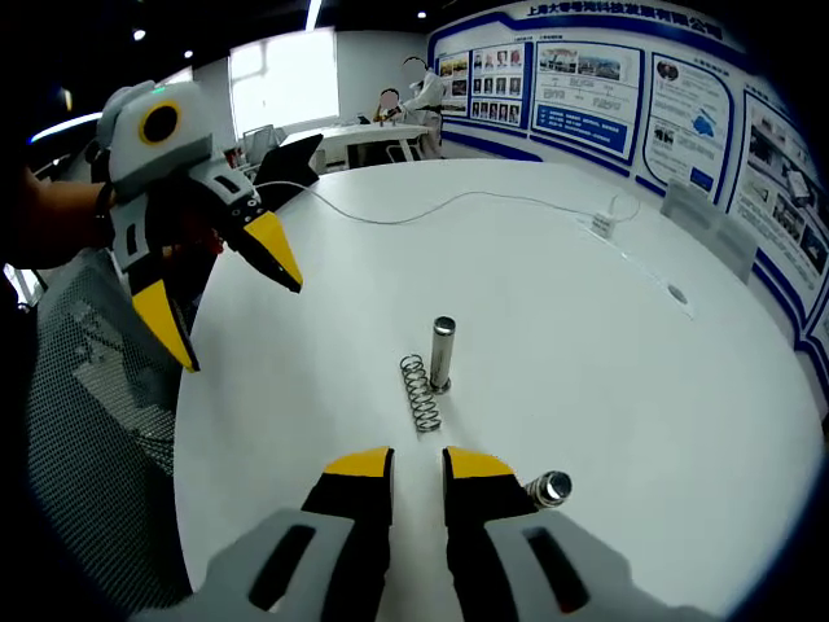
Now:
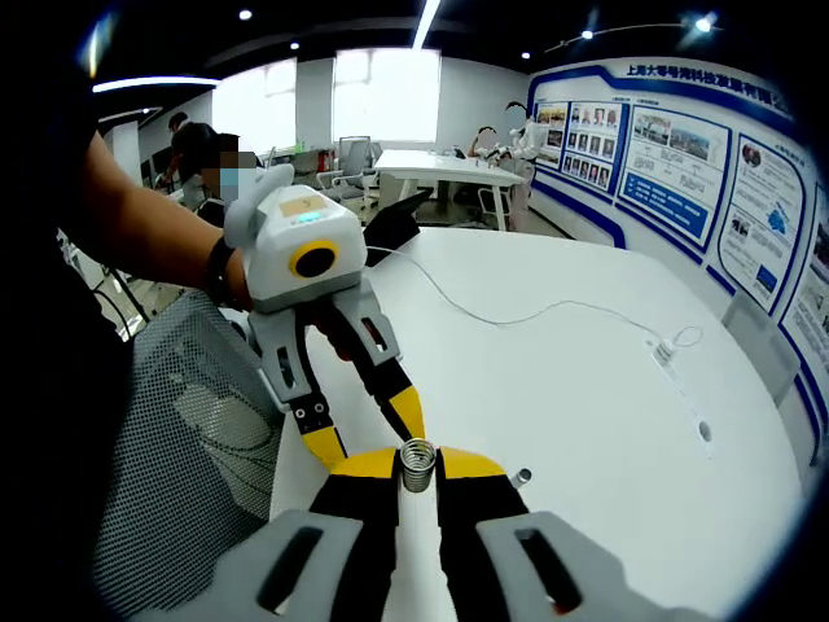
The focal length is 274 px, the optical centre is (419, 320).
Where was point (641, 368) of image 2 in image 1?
[580, 240]
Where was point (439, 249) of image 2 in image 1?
[338, 185]
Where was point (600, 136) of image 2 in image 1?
[505, 77]
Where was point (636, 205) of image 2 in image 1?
[552, 133]
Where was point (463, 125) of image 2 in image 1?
[365, 95]
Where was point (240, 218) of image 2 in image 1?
moved
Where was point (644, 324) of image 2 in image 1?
[573, 209]
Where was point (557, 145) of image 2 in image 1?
[463, 94]
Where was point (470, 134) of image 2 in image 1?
[374, 102]
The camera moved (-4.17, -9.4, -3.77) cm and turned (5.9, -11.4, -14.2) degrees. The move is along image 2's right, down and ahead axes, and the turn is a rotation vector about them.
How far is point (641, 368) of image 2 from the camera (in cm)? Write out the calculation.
In image 1: (580, 240)
Lens distortion: too large to triangulate
Depth by eye ≈ 33.3 cm
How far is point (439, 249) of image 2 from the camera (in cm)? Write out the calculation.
In image 1: (338, 185)
Lens distortion: too large to triangulate
Depth by eye ≈ 60.1 cm
